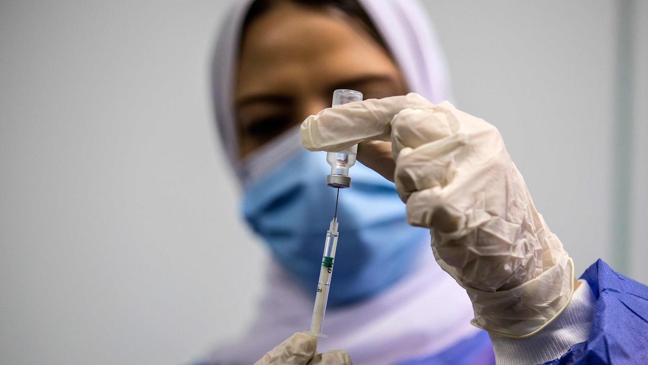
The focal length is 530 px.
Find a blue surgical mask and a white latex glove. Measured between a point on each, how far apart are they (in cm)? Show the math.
Blue surgical mask: pixel (310, 215), depth ≈ 36.2 cm
White latex glove: pixel (462, 204), depth ≈ 20.4 cm
Difference across the image ≈ 6.4 cm
Depth difference = 36.2 - 20.4 = 15.8 cm
Distance = √(difference across the image² + depth difference²) = √(6.4² + 15.8²) = 17.0 cm
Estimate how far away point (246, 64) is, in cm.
40.3
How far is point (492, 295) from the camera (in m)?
0.23
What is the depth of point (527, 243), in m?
0.23
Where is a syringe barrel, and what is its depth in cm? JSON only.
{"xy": [324, 281], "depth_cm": 26.0}
